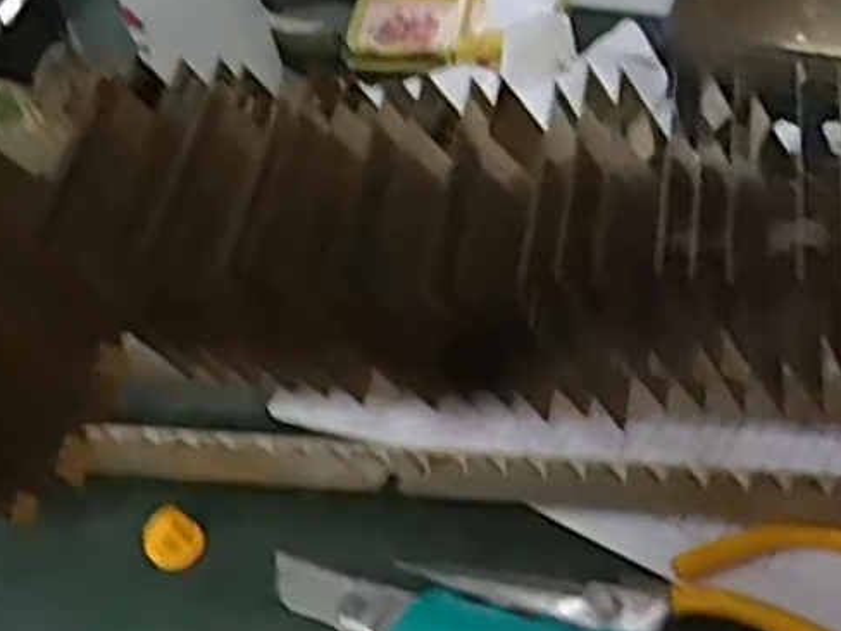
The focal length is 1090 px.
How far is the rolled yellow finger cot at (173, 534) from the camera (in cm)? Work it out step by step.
Edge pixels: (146, 521), (197, 561)
Actual span ≈ 2.5 cm
Span in pixels = √((197 − 146)² + (561 − 521)²) = 65 px
Depth = focal length × actual span ÷ span in pixels = 1090 × 2.5 ÷ 65 = 41.9 cm
